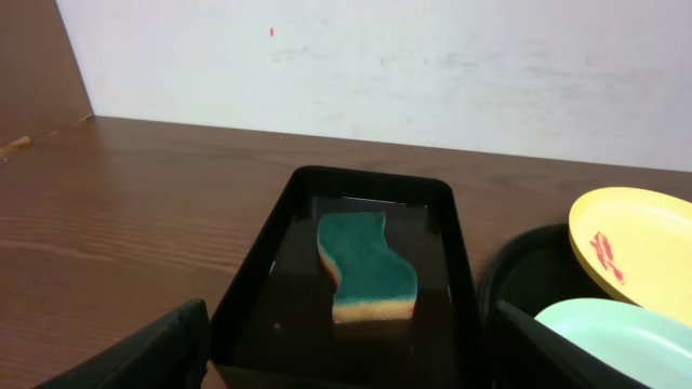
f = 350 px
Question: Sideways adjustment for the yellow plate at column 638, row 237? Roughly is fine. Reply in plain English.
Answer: The horizontal offset in the image from the tool tip to the yellow plate at column 638, row 237 is 0.31 m right.

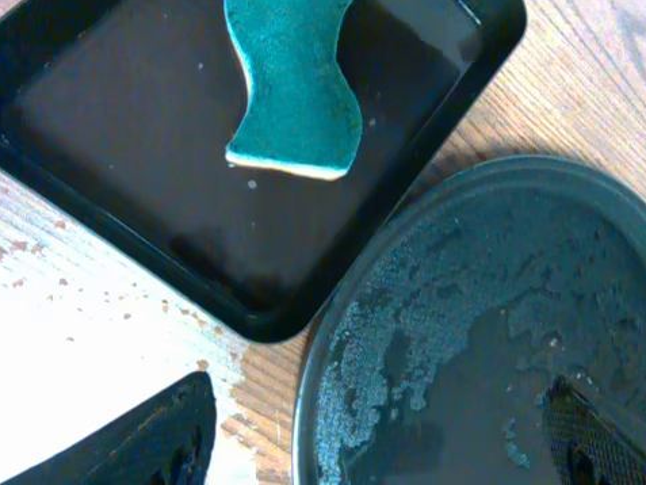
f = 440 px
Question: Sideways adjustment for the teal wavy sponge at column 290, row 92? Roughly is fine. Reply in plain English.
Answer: The horizontal offset in the image from the tool tip to the teal wavy sponge at column 290, row 92 is 0.05 m left.

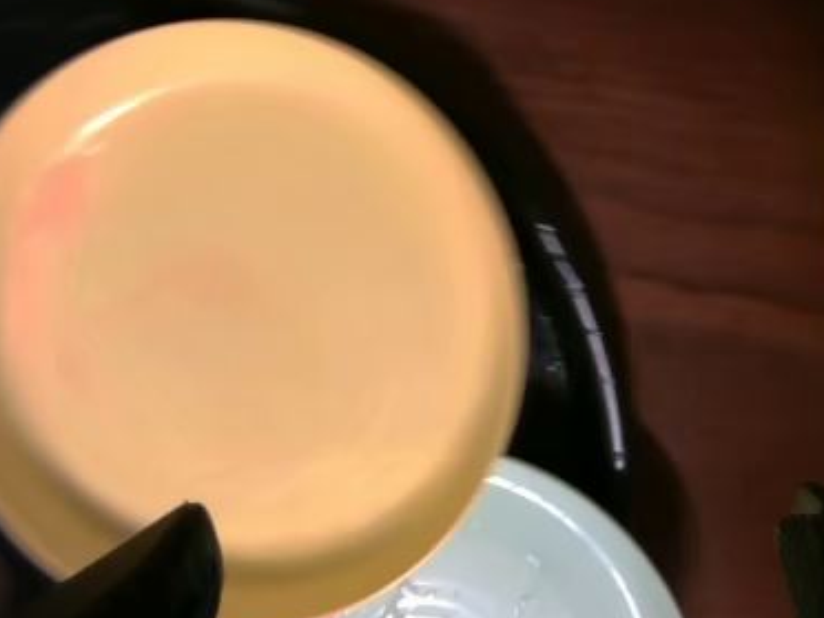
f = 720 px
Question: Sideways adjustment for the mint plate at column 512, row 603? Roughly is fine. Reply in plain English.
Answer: The horizontal offset in the image from the tool tip to the mint plate at column 512, row 603 is 0.01 m right.

